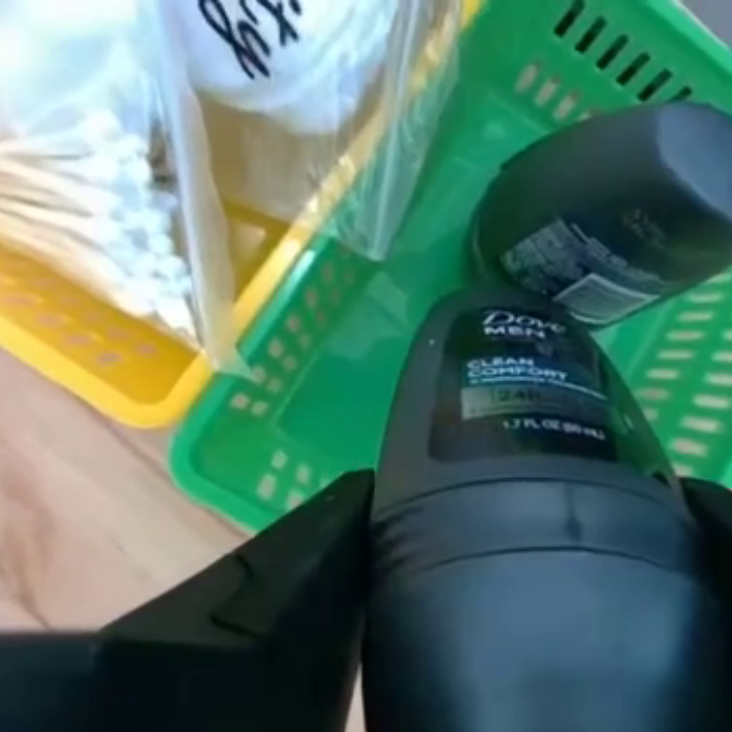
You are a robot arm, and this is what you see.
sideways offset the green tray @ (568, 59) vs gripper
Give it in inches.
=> 0.8 in to the right
